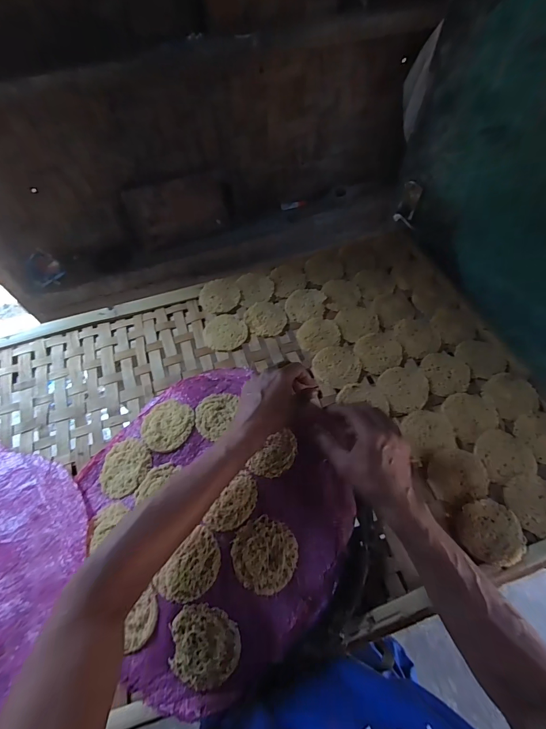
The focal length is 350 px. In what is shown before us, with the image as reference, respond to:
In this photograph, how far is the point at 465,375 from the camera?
565 mm

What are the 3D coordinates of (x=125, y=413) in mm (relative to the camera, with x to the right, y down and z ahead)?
(-242, 81, 570)

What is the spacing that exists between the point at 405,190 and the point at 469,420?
46.4 centimetres

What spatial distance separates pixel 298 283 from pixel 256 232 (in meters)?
0.377

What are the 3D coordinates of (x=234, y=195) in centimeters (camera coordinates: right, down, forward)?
(-10.0, -43.3, 89.2)

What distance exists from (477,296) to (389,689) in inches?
25.28

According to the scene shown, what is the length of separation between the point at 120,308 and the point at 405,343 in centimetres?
53.8

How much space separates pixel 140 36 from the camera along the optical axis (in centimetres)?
60.8

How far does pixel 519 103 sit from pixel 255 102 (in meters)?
0.518

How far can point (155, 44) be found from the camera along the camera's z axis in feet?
2.040

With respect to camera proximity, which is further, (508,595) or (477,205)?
(508,595)

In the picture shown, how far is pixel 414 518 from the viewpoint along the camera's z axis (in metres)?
0.377

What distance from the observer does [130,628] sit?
0.389m

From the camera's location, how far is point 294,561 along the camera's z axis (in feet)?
1.336

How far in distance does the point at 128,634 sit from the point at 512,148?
2.680ft

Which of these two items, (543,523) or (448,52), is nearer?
(543,523)

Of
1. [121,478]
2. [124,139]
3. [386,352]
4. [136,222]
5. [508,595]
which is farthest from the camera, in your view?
[508,595]

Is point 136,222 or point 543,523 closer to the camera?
point 543,523

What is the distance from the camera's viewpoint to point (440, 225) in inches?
26.69

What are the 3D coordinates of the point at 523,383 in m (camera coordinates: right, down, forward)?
(0.397, 0.030, 0.550)

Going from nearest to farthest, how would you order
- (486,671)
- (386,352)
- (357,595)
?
1. (486,671)
2. (357,595)
3. (386,352)

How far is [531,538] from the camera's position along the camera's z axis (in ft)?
1.447

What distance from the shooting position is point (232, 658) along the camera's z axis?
0.372 m
